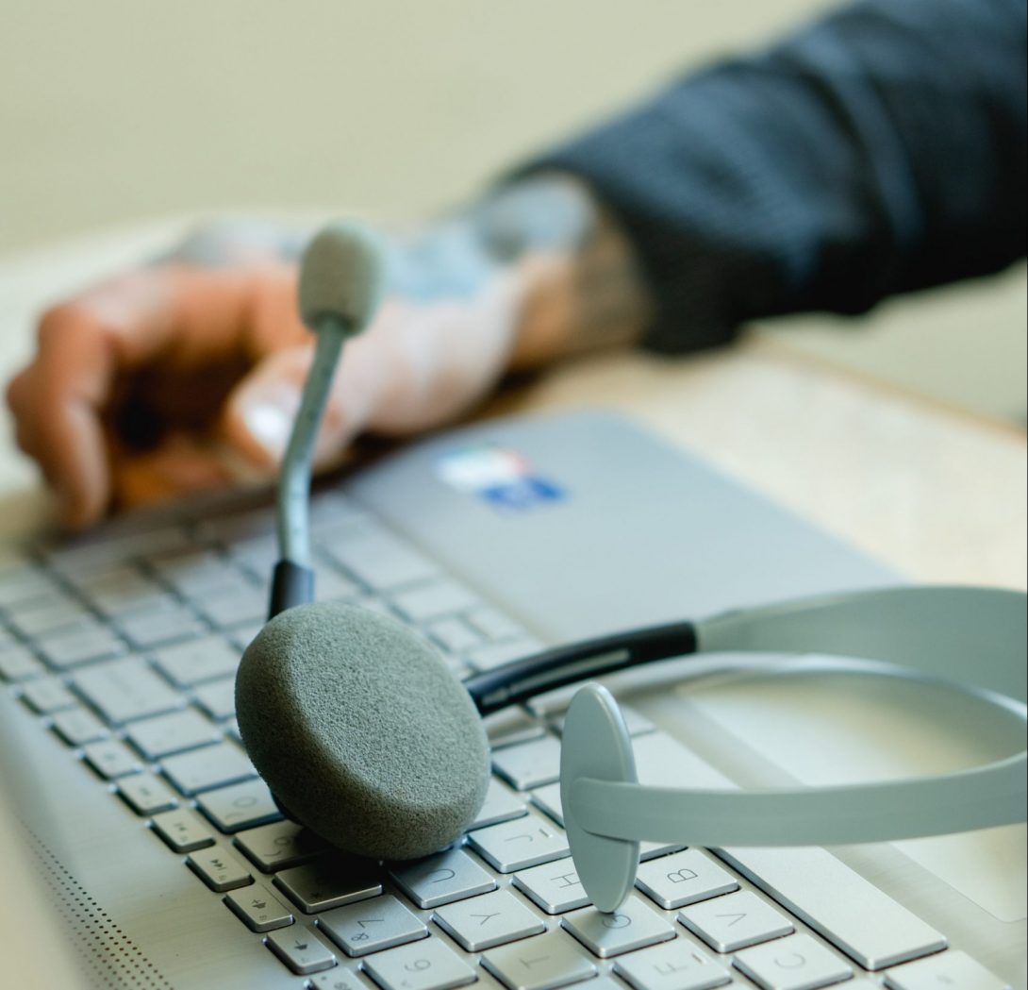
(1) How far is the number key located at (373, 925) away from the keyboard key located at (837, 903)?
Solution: approximately 8.1 centimeters
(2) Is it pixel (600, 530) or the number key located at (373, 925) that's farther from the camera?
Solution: pixel (600, 530)
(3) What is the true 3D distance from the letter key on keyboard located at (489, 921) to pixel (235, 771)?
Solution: approximately 7.5 centimeters
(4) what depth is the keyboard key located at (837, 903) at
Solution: approximately 36.5 centimeters
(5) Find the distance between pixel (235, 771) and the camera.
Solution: approximately 41.4 centimeters
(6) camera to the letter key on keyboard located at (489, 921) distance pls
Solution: approximately 36.2 centimeters
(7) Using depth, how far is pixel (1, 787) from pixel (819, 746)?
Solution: approximately 16.4 centimeters
